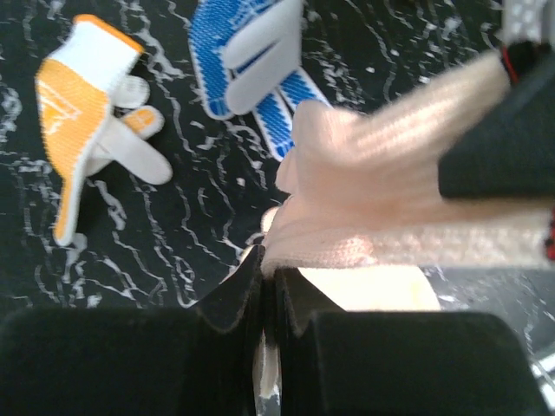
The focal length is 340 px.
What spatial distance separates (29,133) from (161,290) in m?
0.203

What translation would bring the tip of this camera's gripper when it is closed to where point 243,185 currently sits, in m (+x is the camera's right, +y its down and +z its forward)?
(-0.025, -0.043, 0.164)

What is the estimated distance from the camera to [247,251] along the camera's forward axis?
1.002 feet

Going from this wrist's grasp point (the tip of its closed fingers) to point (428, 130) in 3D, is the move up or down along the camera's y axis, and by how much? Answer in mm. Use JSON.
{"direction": "up", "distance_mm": 41}

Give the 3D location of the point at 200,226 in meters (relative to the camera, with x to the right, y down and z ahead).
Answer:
(-0.065, 0.014, 0.315)

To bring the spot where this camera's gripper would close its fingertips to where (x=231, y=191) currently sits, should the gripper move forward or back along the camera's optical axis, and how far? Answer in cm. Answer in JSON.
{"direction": "forward", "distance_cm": 16.5}

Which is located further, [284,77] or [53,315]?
[284,77]

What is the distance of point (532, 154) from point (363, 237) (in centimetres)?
4.7

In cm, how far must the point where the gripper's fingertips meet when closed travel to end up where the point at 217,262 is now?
17.3

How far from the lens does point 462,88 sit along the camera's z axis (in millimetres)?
91

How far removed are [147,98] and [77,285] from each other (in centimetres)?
19.1

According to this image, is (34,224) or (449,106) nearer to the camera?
(449,106)

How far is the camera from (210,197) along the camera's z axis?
0.315 m

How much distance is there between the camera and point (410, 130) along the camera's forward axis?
0.098 metres

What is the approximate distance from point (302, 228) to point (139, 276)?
242 millimetres

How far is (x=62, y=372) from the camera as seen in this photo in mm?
31

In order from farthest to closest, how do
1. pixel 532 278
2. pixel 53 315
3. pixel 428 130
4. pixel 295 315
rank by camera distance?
pixel 532 278
pixel 428 130
pixel 295 315
pixel 53 315

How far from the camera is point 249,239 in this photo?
30.6cm

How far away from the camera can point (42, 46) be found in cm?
33.2

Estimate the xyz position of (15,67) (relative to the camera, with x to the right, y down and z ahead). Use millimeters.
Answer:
(-254, -143, 334)

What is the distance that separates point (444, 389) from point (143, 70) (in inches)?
14.07

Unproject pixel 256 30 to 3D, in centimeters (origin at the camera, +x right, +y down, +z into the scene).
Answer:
(-1.3, -15.7, 29.3)

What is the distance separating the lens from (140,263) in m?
0.319

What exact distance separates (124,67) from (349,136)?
0.275 metres

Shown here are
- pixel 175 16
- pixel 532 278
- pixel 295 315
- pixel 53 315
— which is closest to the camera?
pixel 53 315

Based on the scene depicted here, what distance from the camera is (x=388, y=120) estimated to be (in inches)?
3.96

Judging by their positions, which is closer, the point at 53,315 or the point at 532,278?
the point at 53,315
